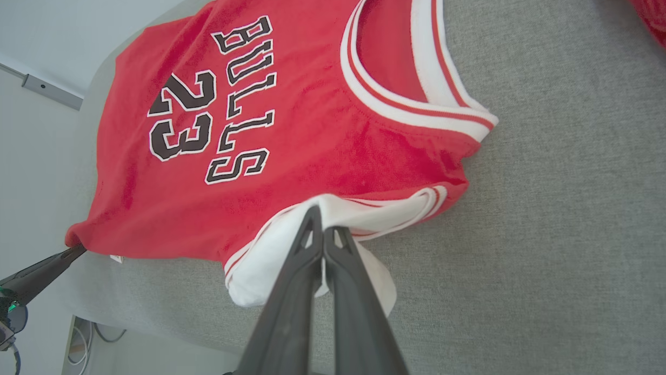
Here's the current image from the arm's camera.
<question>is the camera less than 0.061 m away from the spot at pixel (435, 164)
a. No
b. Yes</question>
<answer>a. No</answer>
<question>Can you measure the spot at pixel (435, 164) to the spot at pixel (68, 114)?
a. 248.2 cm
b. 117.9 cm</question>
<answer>b. 117.9 cm</answer>
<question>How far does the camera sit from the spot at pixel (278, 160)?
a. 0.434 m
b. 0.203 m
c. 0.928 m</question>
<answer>b. 0.203 m</answer>
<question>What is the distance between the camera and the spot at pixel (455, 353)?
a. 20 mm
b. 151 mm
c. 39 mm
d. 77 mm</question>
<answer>b. 151 mm</answer>
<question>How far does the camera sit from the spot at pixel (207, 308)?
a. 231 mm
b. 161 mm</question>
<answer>a. 231 mm</answer>
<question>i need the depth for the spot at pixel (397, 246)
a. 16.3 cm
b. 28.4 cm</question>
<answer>a. 16.3 cm</answer>
